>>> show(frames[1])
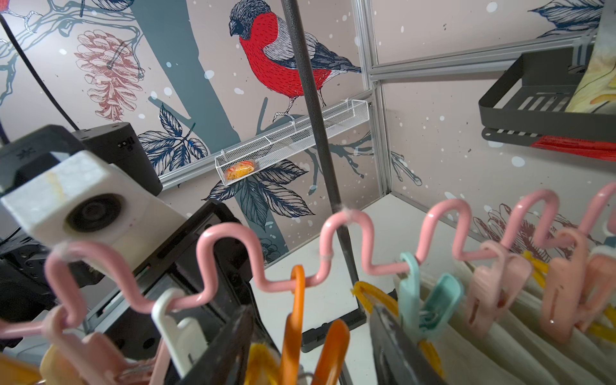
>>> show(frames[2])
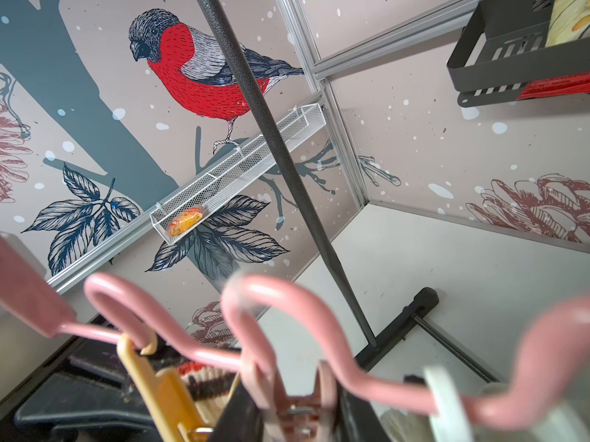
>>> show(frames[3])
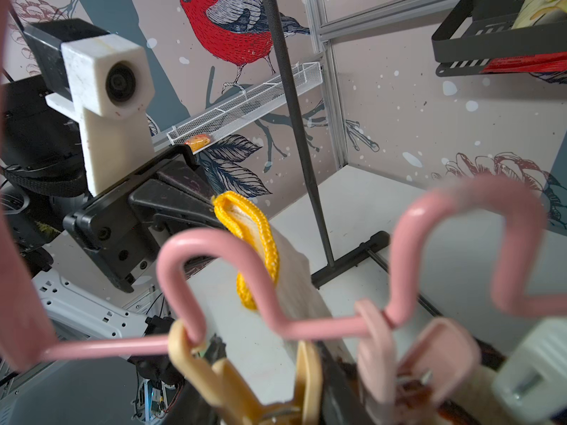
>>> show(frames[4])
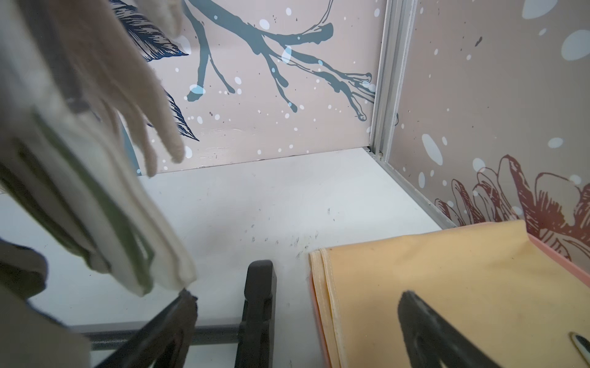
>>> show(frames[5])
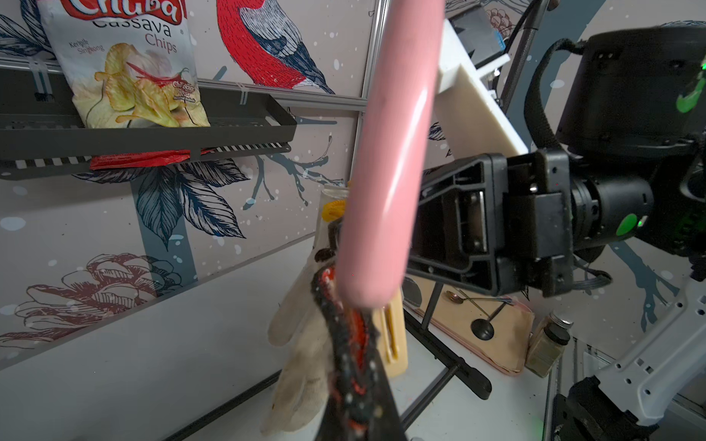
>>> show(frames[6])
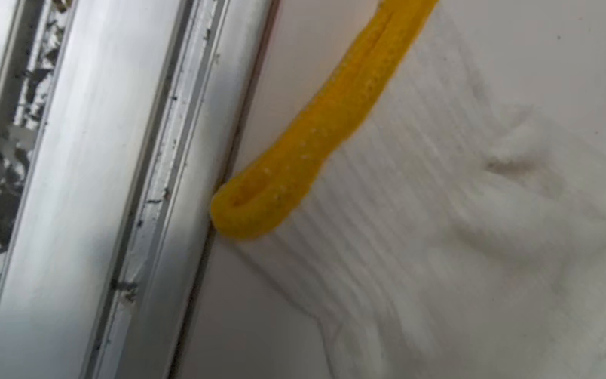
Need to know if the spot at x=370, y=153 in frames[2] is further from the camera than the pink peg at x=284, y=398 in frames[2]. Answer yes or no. yes
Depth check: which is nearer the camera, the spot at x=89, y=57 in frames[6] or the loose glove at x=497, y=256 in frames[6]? spot at x=89, y=57 in frames[6]
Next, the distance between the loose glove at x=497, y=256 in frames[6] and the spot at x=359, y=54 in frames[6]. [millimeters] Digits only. 72
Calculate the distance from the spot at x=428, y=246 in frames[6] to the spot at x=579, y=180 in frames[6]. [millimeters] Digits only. 58
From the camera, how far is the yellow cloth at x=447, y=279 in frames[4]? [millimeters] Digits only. 205
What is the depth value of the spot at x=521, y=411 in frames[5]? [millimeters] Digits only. 490
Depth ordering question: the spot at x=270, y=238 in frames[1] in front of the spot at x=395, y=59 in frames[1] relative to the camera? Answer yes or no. no
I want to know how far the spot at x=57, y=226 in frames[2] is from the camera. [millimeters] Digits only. 476
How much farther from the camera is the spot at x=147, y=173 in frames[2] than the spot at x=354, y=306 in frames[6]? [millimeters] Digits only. 398
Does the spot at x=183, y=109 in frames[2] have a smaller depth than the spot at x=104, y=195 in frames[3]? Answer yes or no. no
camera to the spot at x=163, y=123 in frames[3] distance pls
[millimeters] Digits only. 605
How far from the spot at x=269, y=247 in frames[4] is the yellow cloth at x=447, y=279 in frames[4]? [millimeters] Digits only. 195
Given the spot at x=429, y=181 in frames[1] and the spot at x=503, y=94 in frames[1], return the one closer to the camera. spot at x=503, y=94 in frames[1]
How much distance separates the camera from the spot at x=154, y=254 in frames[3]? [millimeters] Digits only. 171
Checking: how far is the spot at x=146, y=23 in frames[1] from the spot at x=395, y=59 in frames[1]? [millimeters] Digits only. 620
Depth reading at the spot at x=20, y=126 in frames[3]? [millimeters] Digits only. 154
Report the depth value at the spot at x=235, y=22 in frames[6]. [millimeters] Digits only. 119
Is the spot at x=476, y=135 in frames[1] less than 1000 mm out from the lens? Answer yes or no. yes
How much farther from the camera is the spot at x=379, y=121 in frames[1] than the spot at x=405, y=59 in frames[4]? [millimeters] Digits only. 352
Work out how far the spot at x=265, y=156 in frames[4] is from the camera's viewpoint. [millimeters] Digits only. 518
